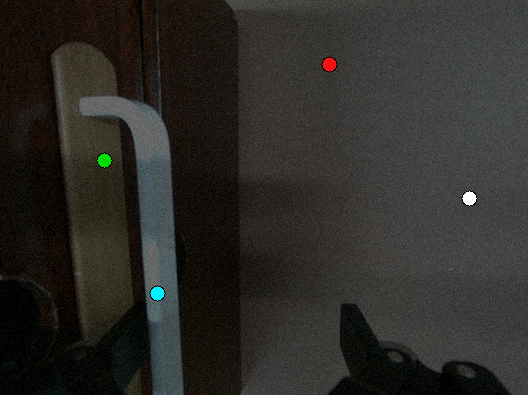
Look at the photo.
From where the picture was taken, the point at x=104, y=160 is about 132 millimeters away.
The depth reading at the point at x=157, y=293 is 123 millimeters.
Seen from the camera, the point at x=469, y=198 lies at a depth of 222 millimeters.
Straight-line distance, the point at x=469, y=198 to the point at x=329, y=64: 139 millimeters.
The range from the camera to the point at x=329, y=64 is 238 millimeters.
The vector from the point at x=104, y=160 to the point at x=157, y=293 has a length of 59 millimeters.
